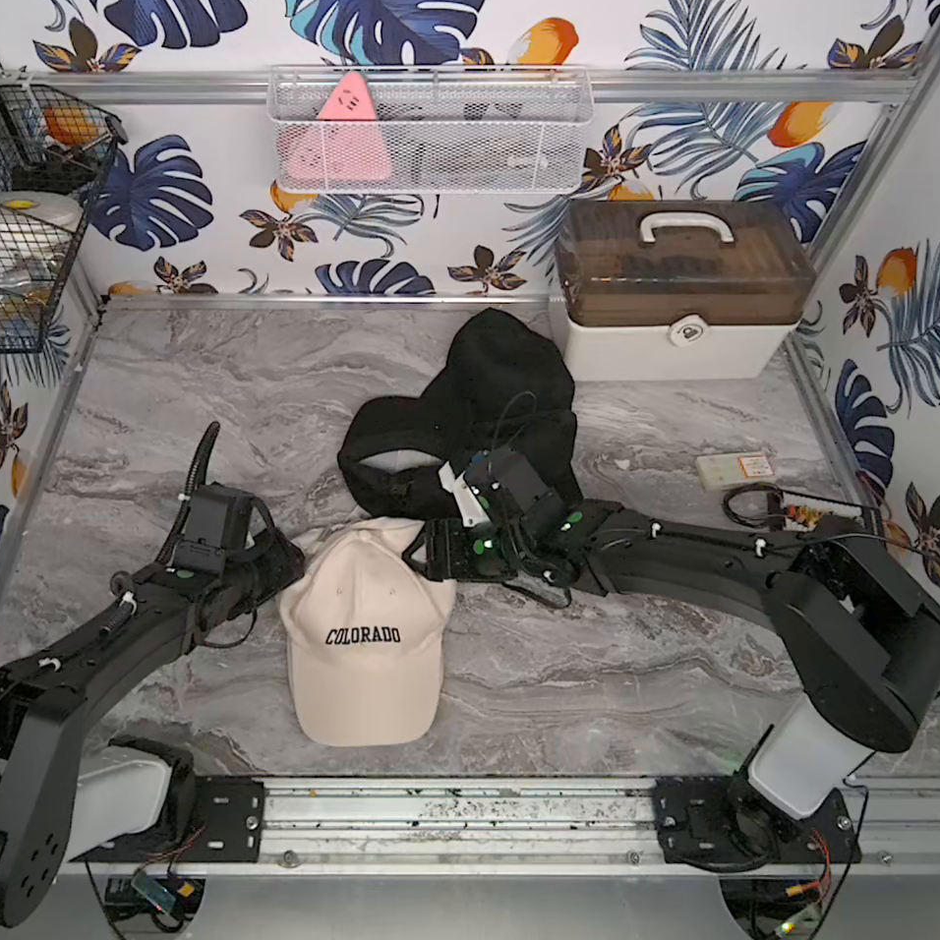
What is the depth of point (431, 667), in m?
0.834
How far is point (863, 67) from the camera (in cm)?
95.4
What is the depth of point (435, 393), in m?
1.107
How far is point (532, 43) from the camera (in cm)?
92.1
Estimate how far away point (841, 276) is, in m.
1.139
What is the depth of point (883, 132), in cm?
99.2
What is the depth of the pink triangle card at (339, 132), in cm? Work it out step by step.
Opposite edges: (339, 83), (339, 180)
Physical size ≈ 11.6 cm
Size in pixels = 180 − 83 = 97 px
Focal length ≈ 730 px
Depth = focal length × physical size ÷ size in pixels = 730 × 11.6 ÷ 97 = 87.3 cm
